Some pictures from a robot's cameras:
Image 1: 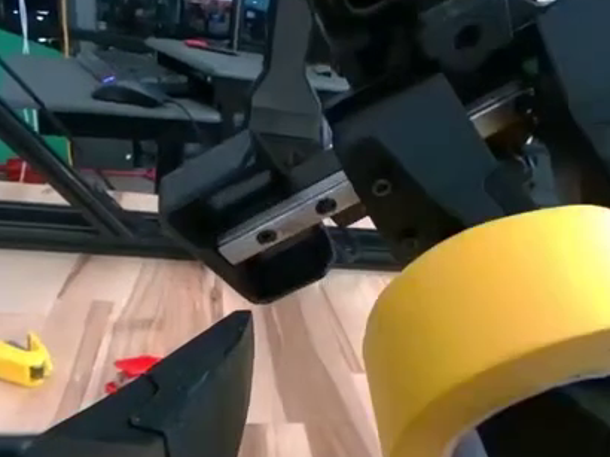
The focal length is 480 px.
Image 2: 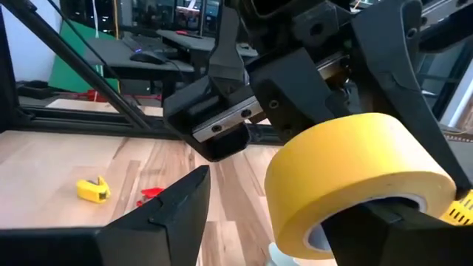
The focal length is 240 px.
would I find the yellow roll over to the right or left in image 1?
right
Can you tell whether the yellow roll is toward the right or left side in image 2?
right
